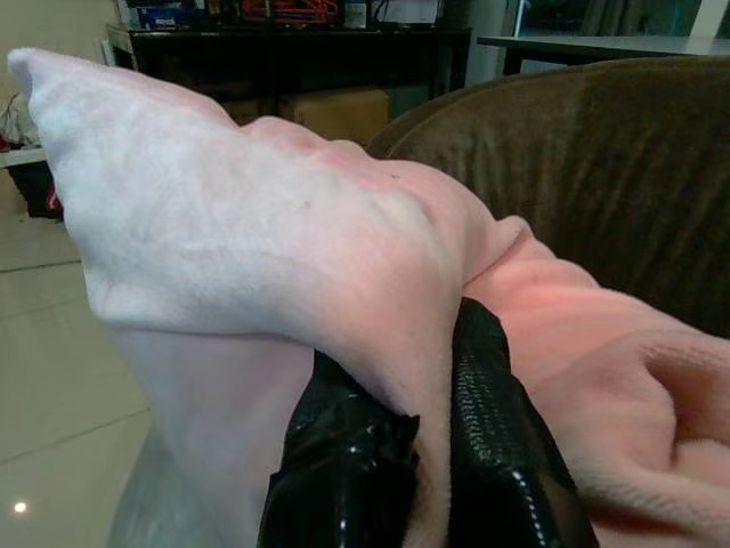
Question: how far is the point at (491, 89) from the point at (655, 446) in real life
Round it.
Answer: About 0.74 meters.

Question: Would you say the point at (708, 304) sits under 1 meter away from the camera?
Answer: Yes.

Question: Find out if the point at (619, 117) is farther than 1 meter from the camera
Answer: No.

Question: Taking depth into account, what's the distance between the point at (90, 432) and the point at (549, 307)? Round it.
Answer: About 1.13 meters.

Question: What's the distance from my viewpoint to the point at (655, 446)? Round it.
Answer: About 0.07 meters.

